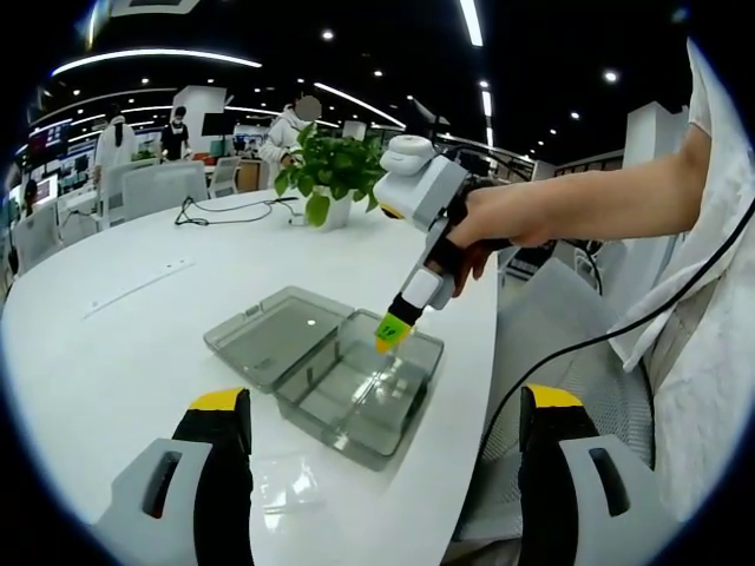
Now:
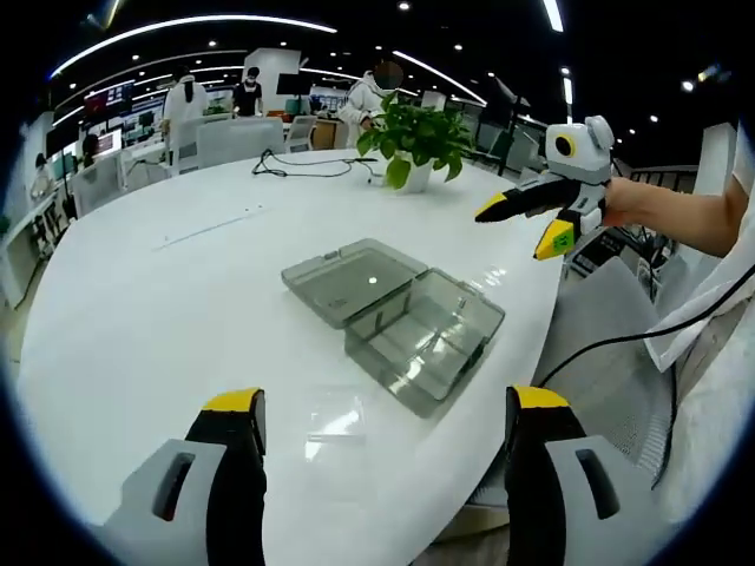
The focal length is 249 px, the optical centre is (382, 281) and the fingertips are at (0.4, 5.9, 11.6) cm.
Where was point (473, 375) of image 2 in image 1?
[421, 417]
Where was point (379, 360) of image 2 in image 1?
[315, 422]
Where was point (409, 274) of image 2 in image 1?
[336, 319]
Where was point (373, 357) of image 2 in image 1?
[309, 420]
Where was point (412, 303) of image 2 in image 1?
[343, 350]
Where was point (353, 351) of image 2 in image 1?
[288, 414]
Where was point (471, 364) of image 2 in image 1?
[417, 406]
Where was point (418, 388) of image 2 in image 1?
[362, 445]
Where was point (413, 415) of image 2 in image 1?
[366, 470]
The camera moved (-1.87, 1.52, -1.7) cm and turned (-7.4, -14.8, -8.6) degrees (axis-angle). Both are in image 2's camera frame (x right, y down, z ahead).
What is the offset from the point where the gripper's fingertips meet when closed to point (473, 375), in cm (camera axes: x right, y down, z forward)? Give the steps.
Same point in image 1: (421, 417)
Lens distortion: too large to triangulate
Depth: about 25.3 cm
Right of the camera: about 10.2 cm
Down from the camera: about 10.6 cm
From the fingertips = (right, down, depth) - fingertips = (10.2, 10.6, 25.3) - (0.4, 5.9, 11.6) = (9.8, 4.7, 13.7) cm
Between the fingers? no
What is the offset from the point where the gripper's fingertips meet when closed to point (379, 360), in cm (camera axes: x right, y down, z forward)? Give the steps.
Same point in image 1: (315, 422)
Lens distortion: too large to triangulate
Depth: about 20.5 cm
Right of the camera: about -0.3 cm
Down from the camera: about 6.7 cm
From the fingertips = (right, down, depth) - fingertips = (-0.3, 6.7, 20.5) - (0.4, 5.9, 11.6) = (-0.7, 0.8, 8.9) cm
Between the fingers? no
